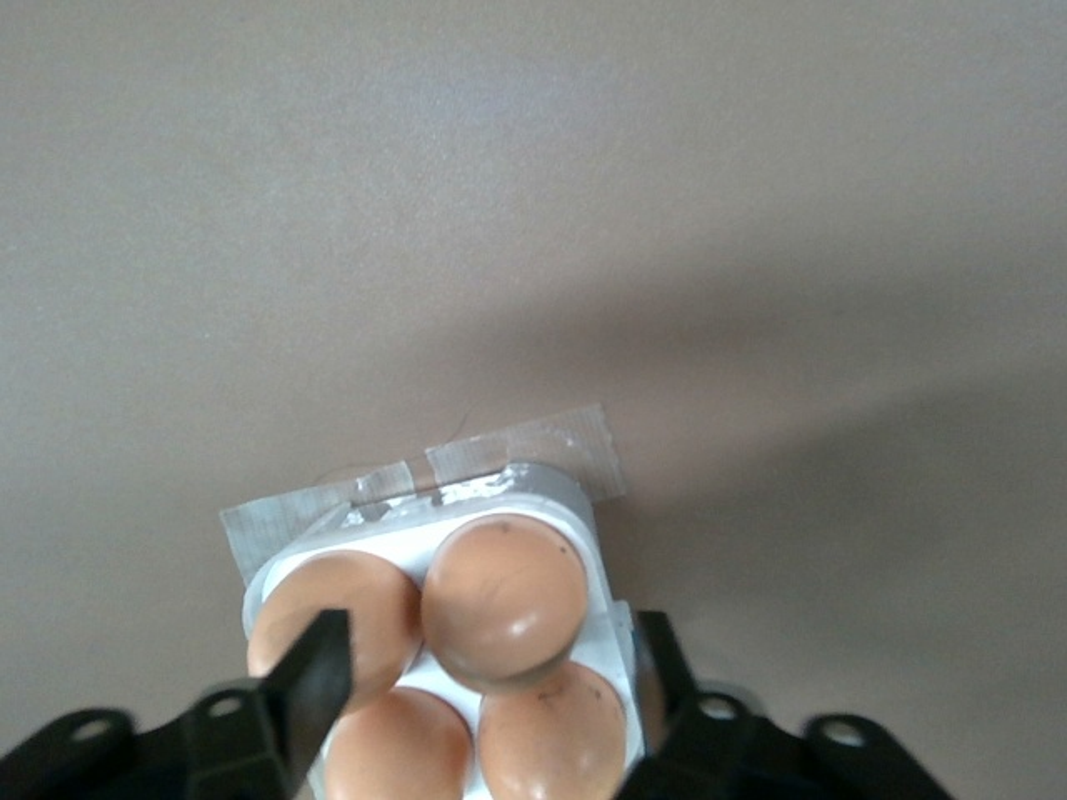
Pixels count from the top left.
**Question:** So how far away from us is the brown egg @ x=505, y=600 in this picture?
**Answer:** about 15.3 cm

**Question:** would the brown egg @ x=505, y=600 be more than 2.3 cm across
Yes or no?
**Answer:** yes

